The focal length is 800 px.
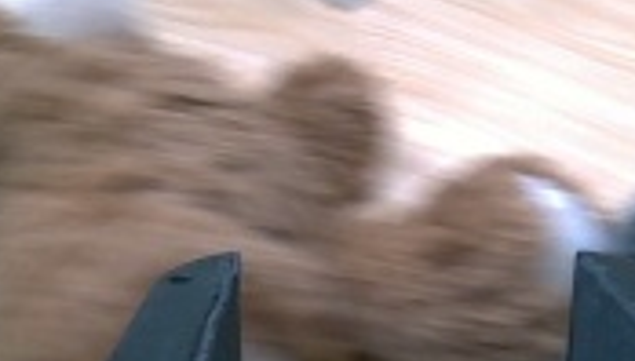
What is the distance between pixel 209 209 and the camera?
232 mm

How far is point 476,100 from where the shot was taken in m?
0.374

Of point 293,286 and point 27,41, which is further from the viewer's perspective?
point 27,41

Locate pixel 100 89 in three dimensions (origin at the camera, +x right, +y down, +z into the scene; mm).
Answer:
(-68, -28, 255)

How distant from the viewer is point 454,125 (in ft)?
1.194

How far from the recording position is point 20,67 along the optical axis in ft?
0.900

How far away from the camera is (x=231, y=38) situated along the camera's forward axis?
0.464m

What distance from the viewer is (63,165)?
0.241 metres

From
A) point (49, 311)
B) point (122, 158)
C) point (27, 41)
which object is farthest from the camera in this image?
point (27, 41)

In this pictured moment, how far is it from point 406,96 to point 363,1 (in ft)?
0.328

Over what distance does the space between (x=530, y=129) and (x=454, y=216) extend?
120mm

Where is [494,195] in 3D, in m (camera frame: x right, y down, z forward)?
(0.055, 0.005, 0.244)

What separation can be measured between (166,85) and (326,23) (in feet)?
0.694

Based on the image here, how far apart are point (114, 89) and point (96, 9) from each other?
0.276 ft

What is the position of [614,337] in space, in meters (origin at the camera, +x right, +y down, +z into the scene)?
(0.033, 0.017, 0.086)

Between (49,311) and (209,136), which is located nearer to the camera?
(49,311)

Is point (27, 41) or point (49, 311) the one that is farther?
point (27, 41)

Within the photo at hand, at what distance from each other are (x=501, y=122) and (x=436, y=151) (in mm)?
33

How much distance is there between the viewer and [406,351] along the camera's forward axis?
0.245 metres

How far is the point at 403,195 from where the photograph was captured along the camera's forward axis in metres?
0.336

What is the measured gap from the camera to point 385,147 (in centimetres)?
35.7

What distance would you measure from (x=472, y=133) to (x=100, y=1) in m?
0.167

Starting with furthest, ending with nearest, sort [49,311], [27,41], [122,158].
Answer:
[27,41], [122,158], [49,311]
